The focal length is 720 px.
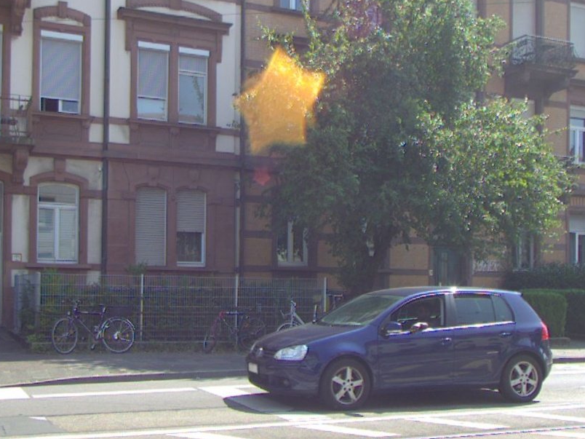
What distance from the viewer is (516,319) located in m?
9.97

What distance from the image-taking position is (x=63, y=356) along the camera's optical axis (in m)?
12.5

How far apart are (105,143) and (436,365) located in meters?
12.0

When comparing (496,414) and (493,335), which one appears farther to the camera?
(493,335)

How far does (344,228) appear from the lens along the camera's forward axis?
1747 cm

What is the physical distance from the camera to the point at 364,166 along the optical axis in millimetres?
16716

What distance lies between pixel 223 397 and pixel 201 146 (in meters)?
11.7

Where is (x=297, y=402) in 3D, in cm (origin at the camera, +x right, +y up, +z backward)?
(6, -216, -872)

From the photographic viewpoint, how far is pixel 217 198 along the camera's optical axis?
19984 millimetres

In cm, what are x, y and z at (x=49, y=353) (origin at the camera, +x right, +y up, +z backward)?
(-446, -235, -1258)

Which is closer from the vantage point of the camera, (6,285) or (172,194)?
(6,285)

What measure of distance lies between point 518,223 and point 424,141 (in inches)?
140

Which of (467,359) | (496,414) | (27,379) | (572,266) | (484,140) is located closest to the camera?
(496,414)

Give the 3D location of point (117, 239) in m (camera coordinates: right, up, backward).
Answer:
(-4.64, -0.51, -18.50)

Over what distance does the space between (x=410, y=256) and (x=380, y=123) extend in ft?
25.4

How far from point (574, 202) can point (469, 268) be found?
5025mm

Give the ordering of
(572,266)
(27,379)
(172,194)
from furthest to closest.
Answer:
(572,266) → (172,194) → (27,379)

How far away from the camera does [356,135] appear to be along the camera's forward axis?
17099mm

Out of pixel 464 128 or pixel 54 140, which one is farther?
pixel 54 140

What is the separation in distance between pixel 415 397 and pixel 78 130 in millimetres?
12213

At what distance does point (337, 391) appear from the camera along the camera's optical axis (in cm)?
976

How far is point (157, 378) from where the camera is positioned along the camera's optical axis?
10.7m

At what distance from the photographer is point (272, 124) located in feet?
50.9
